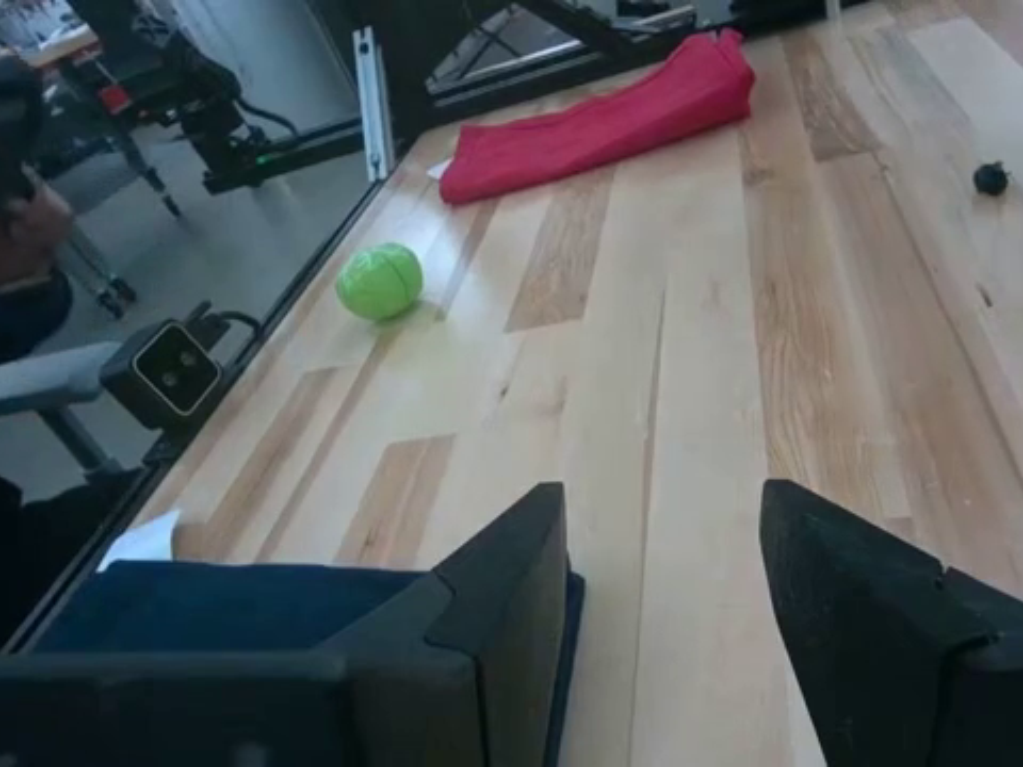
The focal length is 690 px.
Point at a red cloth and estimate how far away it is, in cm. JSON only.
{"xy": [514, 156], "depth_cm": 53.7}
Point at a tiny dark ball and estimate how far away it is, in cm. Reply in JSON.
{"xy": [992, 177], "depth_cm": 32.8}
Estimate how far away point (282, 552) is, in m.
0.29
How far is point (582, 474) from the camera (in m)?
0.28
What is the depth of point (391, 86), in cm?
68.3
